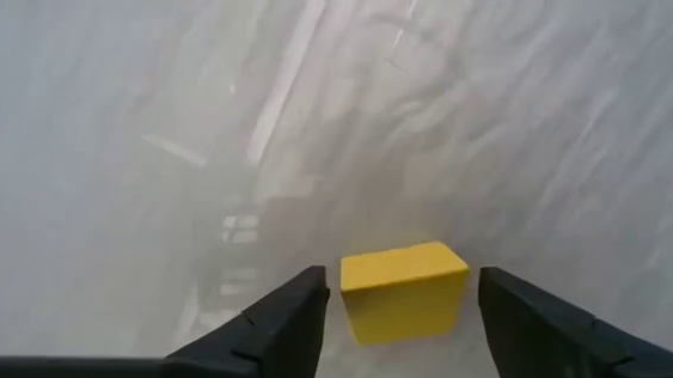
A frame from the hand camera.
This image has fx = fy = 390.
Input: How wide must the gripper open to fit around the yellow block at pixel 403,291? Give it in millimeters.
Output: My estimate is 31 mm.
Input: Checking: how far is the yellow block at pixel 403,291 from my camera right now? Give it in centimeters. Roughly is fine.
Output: It's 10 cm away.
